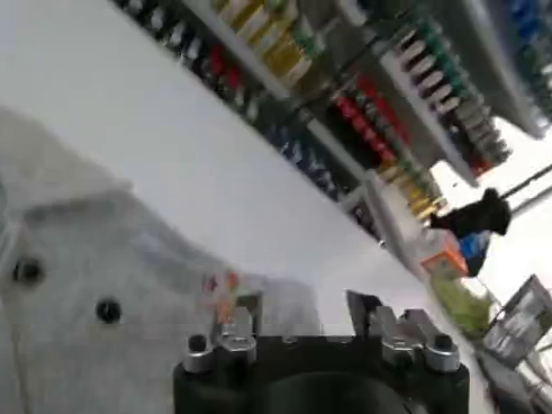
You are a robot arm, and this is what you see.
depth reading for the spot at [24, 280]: 19.9 centimetres
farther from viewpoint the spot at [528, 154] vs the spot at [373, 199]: the spot at [528, 154]
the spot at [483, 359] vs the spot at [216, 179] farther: the spot at [483, 359]
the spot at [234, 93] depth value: 135.8 centimetres
